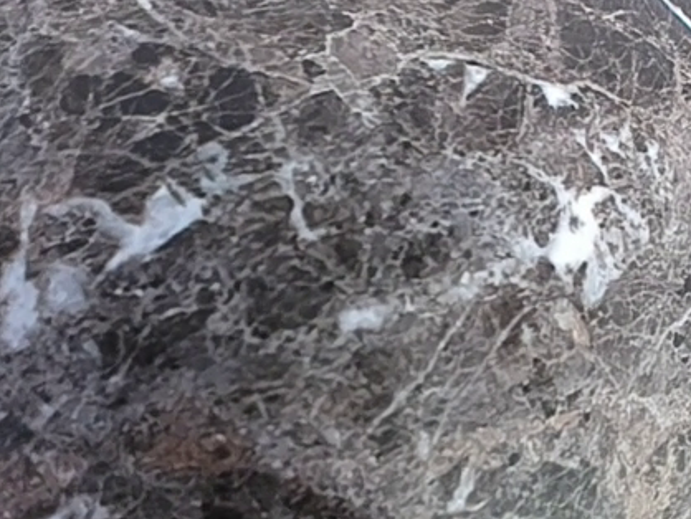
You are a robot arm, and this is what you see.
**How long would a straight line from the point at (27,159) to the point at (600,35) be (centimetres)?**
14.1 centimeters

**How long would a straight line from the point at (172,347) to the point at (582,471) be (centimetres)?**
9.2 centimeters

**How long would a straight line from the point at (587,361) to the point at (80,435) be (centimetres)?**
10.5 centimeters

**Measured from the camera, is the point at (27,159) farther than the point at (587,361)?**
Nope

**Need the closer of the point at (582,471) and the point at (80,435) to the camera.**
The point at (80,435)

**Between the point at (9,33) and the point at (600,35), which is further from where the shot was taken?**
The point at (600,35)

